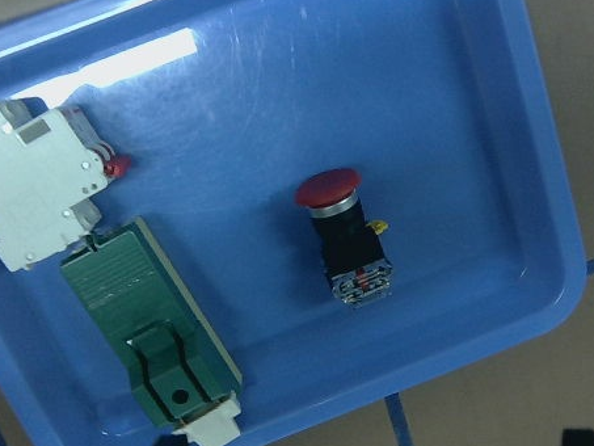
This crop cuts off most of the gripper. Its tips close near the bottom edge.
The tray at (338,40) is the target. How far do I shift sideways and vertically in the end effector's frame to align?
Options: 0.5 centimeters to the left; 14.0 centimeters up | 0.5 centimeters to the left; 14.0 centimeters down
0.5 centimeters to the left; 14.0 centimeters up
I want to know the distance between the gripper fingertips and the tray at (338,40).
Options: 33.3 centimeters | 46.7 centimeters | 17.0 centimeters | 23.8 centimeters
23.8 centimeters
